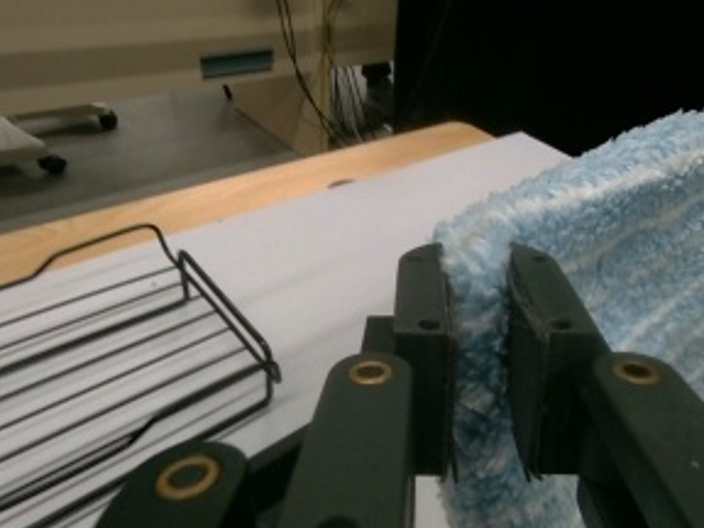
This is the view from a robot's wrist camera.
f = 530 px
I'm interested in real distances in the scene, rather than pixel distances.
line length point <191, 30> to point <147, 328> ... 1.26 m.
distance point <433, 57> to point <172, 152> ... 0.95 m.
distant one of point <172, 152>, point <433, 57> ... Point <172, 152>.
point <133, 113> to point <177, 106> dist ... 0.17 m.
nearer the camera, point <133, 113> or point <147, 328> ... Point <147, 328>.
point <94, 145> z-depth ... 1.87 m.
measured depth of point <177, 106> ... 2.19 m.
